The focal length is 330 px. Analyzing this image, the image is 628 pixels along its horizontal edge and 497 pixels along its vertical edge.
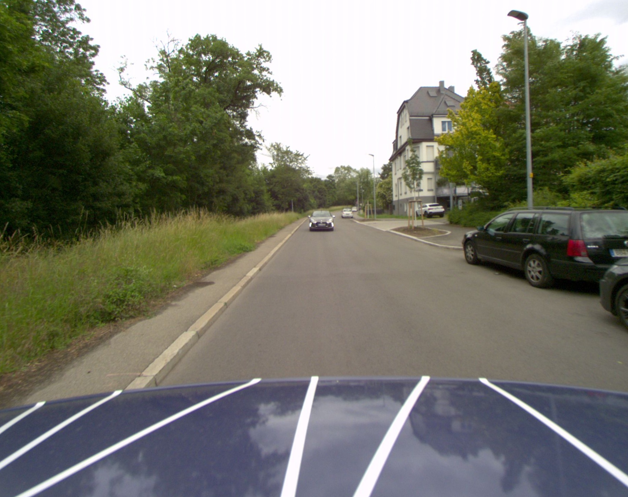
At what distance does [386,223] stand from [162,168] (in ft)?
59.5

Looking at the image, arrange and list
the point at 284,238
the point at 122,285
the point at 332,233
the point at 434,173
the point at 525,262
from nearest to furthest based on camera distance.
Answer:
the point at 122,285, the point at 525,262, the point at 284,238, the point at 332,233, the point at 434,173

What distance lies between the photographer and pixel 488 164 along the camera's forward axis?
1931 centimetres

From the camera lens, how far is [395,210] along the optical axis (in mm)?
51696

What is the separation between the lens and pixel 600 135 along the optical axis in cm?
1562

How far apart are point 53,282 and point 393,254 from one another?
9.19 metres

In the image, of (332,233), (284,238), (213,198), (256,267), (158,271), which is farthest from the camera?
(213,198)

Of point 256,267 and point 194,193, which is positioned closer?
point 256,267

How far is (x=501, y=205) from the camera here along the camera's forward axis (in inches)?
739

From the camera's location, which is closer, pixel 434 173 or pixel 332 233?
pixel 332 233

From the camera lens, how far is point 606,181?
30.5 ft

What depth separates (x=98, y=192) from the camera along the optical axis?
43.8ft

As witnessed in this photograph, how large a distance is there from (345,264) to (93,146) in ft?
36.1

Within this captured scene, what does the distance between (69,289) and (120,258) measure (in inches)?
140

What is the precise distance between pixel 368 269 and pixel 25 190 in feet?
39.6

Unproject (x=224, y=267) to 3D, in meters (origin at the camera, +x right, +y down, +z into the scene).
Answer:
(-2.50, 0.50, 9.31)

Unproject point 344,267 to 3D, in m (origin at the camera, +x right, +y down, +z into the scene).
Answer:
(0.85, 0.50, 9.06)

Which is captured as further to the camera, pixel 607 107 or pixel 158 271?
pixel 607 107

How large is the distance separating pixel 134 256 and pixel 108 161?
8.07 meters

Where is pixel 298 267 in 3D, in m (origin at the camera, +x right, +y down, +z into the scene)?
(-0.42, 0.50, 9.56)

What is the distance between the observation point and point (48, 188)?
1266cm

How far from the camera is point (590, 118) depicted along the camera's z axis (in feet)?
51.1

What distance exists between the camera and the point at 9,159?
11.2 metres
